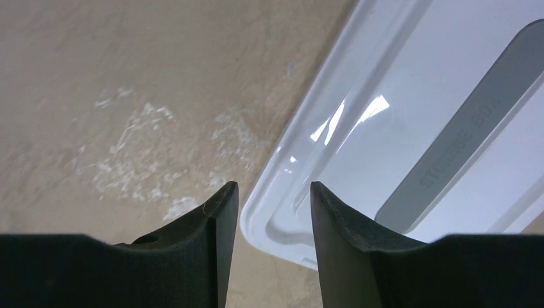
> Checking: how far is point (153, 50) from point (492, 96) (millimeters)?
about 217 millimeters
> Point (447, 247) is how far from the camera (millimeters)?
about 35 millimeters
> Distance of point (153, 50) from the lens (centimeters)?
about 17.1 centimeters
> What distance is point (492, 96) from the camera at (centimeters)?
about 17.8 centimeters
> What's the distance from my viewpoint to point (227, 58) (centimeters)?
about 17.6 centimeters
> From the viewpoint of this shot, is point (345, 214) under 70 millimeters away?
no
